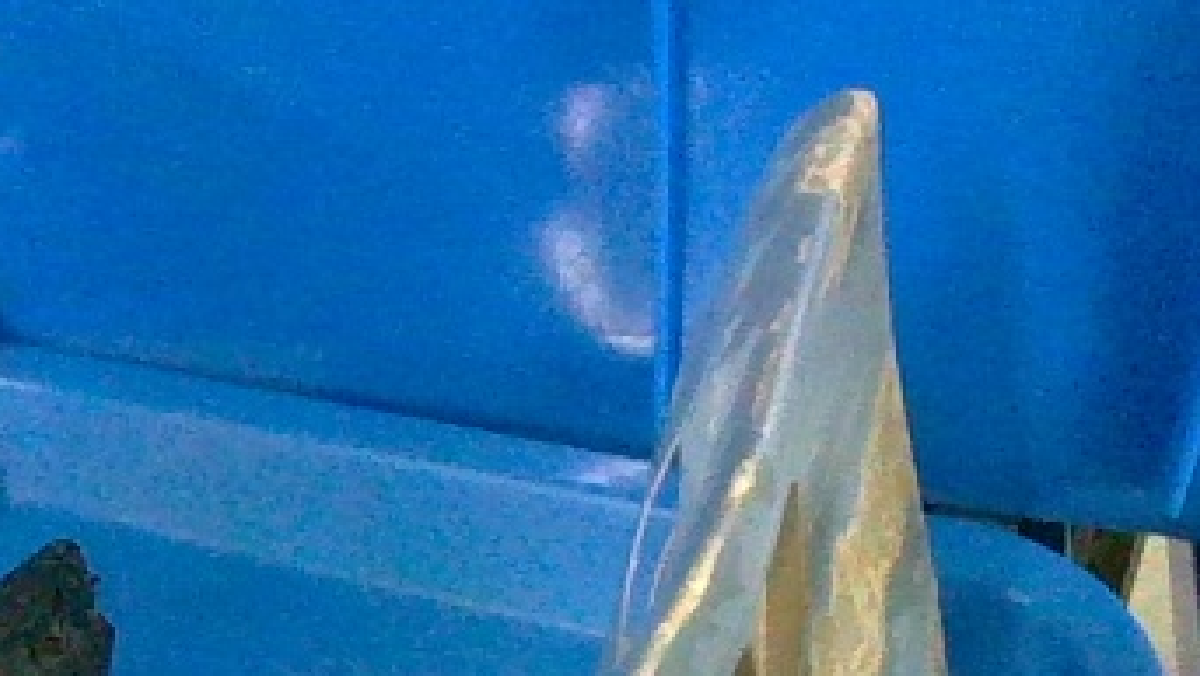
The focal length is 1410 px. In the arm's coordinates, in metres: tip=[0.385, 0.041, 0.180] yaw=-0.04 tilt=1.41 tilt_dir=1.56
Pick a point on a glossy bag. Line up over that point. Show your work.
Glossy bag: pixel (757, 667)
Going straight down, the gripper lands at: (678, 592)
Offset right in the image ≈ 0.005 m
Offset up in the image ≈ -0.001 m
Image right, in the arm's axes = (cos(yaw), sin(yaw)) = (cos(-0.04), sin(-0.04)) = (0.999, -0.040)
Image up, in the arm's axes = (-sin(yaw), cos(yaw)) = (0.040, 0.999)
Move = offset right × image right + offset up × image up = 0.005 × (0.999, -0.040) + (-0.001) × (0.040, 0.999) = (0.005, -0.001) m
New position = tip + move = (0.385, 0.041) + (0.005, -0.001) = (0.390, 0.040) m
Length of the move = √(0.005² + (-0.001)²) = 0.005 m
Lined up already (within 0.02 m)? 0.005 < 0.02, so yes
